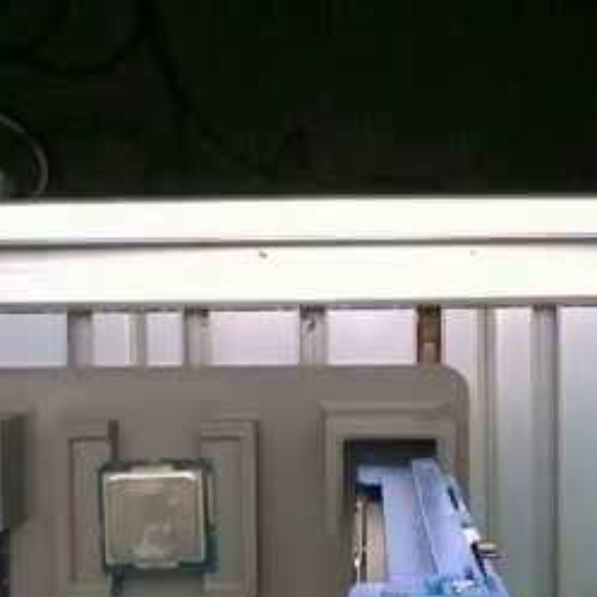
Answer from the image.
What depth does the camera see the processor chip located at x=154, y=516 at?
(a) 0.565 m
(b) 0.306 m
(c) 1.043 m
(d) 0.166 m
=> (b) 0.306 m
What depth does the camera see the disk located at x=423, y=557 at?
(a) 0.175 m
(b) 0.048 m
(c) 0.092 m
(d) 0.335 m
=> (a) 0.175 m
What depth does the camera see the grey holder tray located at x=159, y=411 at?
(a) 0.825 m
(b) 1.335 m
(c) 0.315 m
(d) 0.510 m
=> (c) 0.315 m
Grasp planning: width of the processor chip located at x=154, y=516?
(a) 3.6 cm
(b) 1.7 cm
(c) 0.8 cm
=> (a) 3.6 cm
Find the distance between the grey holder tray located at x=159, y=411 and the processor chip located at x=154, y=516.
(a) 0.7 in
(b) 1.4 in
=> (b) 1.4 in
